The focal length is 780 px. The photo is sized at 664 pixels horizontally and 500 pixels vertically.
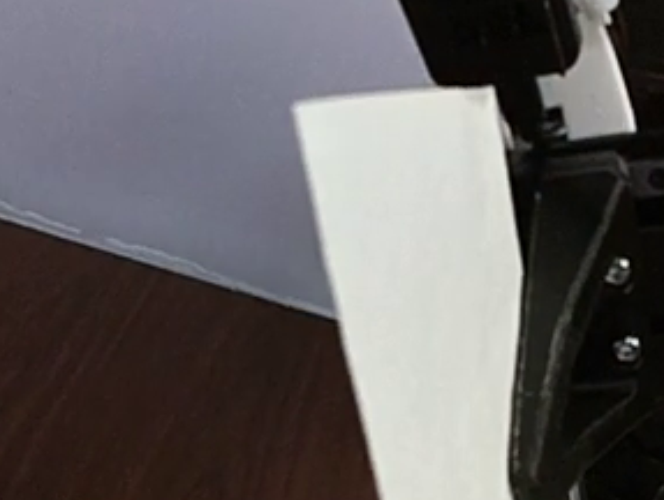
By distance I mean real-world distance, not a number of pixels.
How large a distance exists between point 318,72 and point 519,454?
2.022 ft

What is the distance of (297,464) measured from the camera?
56.4cm

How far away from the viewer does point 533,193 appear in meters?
0.174

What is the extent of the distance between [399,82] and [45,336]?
383 mm

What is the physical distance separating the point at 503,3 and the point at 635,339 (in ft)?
0.274

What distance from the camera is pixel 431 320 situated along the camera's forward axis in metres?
0.096

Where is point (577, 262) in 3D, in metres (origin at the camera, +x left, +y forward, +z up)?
(-0.050, 0.153, -0.002)

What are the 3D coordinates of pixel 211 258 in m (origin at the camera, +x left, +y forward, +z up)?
(0.122, 0.789, -0.008)

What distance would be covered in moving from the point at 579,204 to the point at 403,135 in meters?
0.085

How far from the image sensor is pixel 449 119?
0.111 metres

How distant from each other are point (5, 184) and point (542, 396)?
2.615ft

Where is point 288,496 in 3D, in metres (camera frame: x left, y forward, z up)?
(0.033, 0.534, -0.174)

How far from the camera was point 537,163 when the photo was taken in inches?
7.17

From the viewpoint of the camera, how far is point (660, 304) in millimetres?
186

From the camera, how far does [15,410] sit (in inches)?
21.22

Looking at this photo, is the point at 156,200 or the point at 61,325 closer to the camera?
the point at 61,325

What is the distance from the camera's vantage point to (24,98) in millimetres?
771

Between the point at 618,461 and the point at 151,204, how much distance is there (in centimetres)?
51.7

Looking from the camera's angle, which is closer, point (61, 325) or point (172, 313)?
point (61, 325)

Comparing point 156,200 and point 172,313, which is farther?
point 156,200

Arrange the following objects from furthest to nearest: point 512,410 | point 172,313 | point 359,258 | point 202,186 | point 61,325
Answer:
point 202,186
point 172,313
point 61,325
point 512,410
point 359,258

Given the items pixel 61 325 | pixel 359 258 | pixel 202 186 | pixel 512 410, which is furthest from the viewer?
pixel 202 186

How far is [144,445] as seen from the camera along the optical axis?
544 mm
